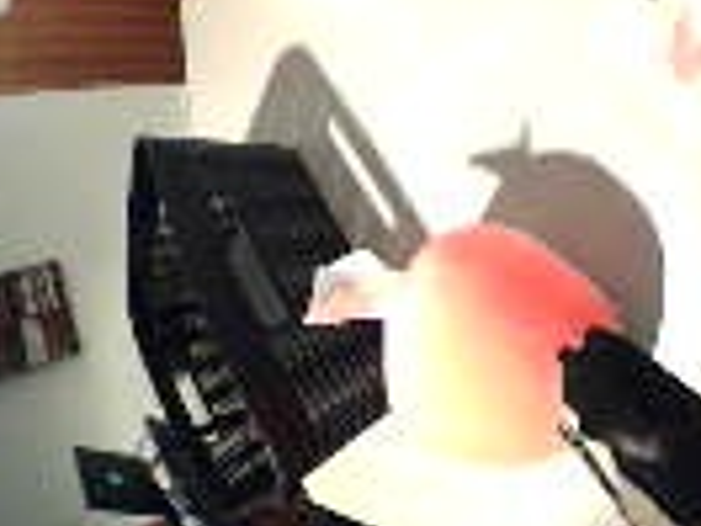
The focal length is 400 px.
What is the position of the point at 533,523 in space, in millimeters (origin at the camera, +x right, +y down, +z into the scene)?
(125, 209, 260)

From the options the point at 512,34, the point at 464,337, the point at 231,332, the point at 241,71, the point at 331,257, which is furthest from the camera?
the point at 241,71

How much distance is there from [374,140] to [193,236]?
0.142 m

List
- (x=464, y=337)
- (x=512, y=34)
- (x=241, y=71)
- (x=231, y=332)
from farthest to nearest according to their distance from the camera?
1. (x=241, y=71)
2. (x=231, y=332)
3. (x=512, y=34)
4. (x=464, y=337)

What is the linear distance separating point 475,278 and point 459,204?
10.9 cm

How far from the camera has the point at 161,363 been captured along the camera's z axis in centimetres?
54.8

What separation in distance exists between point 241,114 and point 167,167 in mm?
200

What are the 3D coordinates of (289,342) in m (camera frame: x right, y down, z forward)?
(-0.039, 0.049, 0.259)

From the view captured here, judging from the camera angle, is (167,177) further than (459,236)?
Yes

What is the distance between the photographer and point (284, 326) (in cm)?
26.5

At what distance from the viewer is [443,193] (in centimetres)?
25.2

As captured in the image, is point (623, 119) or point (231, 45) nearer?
point (623, 119)

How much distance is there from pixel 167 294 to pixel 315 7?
0.410 metres

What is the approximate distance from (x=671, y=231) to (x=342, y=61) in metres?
0.270

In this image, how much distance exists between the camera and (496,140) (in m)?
0.212

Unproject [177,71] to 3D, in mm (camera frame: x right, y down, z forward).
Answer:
(-1315, -1298, 2724)

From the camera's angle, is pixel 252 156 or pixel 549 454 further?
pixel 252 156

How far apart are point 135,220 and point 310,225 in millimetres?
199

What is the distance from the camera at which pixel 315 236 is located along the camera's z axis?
328 mm

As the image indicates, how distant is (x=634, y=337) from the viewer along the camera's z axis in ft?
0.562

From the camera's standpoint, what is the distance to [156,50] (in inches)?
103.53

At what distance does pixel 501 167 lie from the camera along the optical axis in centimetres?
21.3

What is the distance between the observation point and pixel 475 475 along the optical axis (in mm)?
294
